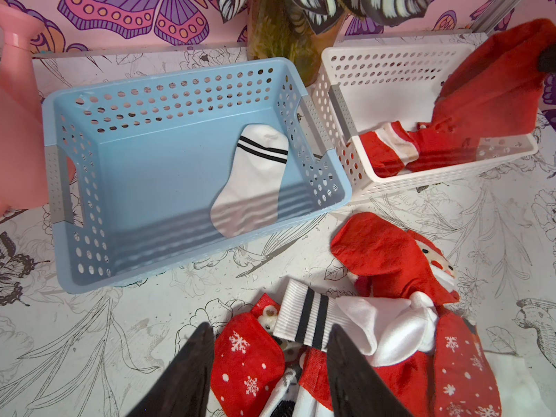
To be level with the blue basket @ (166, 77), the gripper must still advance 26cm.
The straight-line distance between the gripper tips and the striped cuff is 19cm.
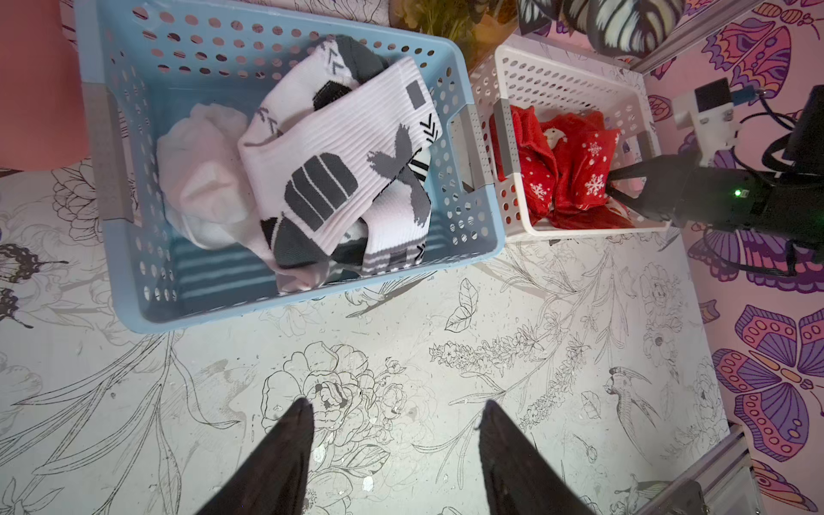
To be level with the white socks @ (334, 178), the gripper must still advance 17cm.
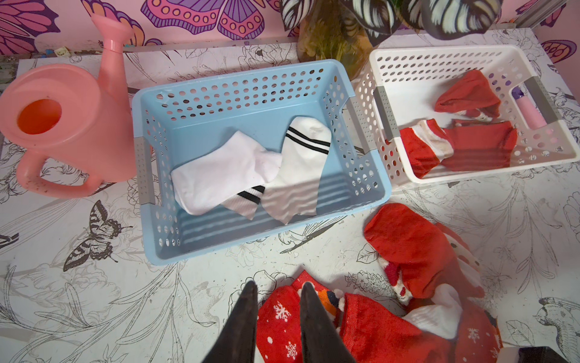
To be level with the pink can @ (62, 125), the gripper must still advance 14cm.
